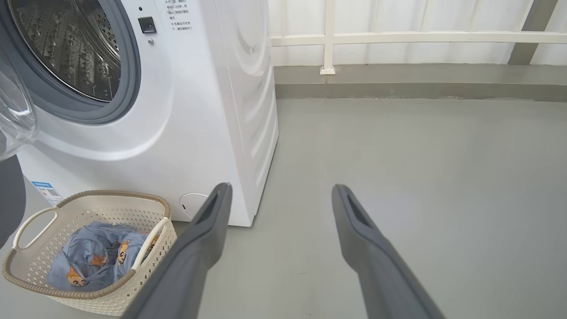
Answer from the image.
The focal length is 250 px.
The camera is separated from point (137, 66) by 39.2 centimeters.
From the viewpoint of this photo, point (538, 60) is 109.2 centimeters away.
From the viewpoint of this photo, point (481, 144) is 79.7 centimeters away.
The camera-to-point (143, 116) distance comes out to 45.2 centimeters.
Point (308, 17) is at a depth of 107.7 centimeters.
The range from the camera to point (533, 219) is 57.3 centimeters.
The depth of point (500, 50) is 111.7 centimeters.
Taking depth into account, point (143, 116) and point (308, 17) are 90.3 centimeters apart.
